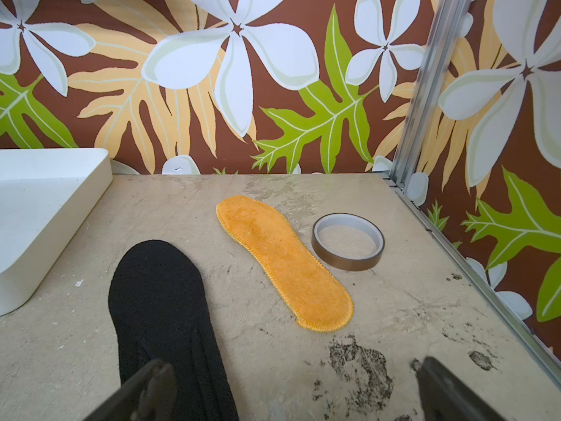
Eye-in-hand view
Question: how far till the fingertips are even with the fuzzy orange insole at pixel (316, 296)
Give it in millimetres. Number only.
Answer: 133

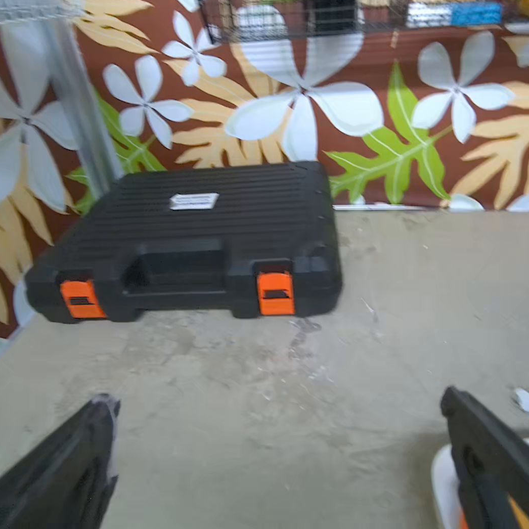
Question: how far till the fingertips are even with the storage box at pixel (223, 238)
Give it in millimetres. Number only.
Answer: 288

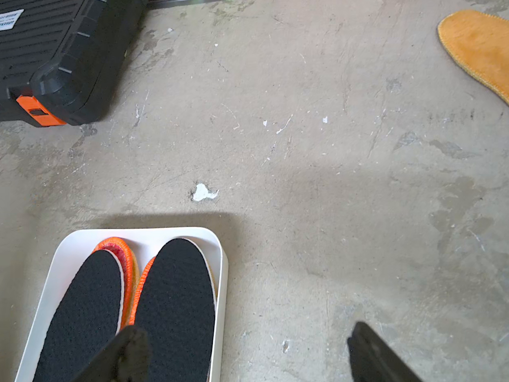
Question: how far till the fingertips are even with the black insole at pixel (175, 310)
Give it in millimetres. Number only.
Answer: 105

